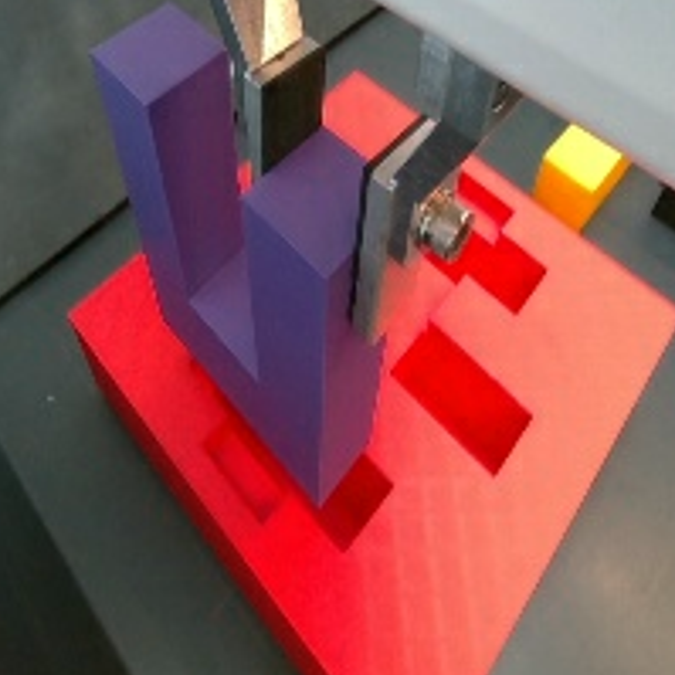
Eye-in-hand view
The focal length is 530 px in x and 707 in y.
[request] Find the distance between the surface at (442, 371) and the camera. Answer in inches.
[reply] Approximately 11.5 inches
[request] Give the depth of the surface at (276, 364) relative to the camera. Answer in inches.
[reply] Approximately 6.5 inches
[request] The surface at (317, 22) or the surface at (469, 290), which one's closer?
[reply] The surface at (469, 290)
